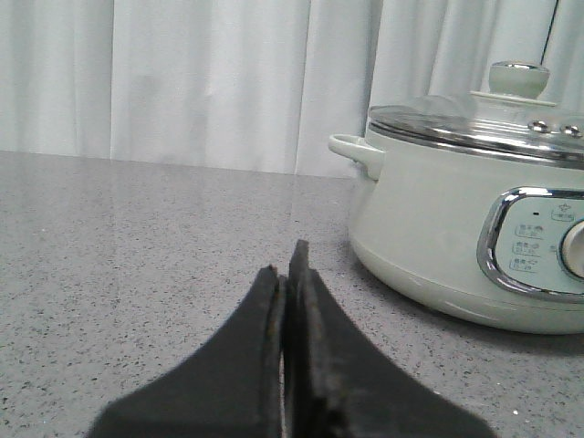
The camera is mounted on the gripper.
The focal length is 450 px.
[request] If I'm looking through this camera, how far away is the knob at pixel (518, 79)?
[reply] Maybe 36.7 cm.
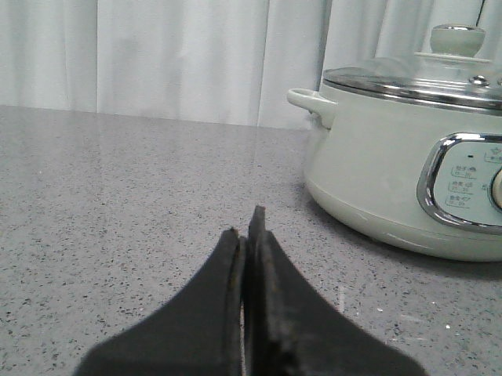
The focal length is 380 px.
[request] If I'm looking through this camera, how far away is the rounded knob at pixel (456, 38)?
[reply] Maybe 35.3 cm.
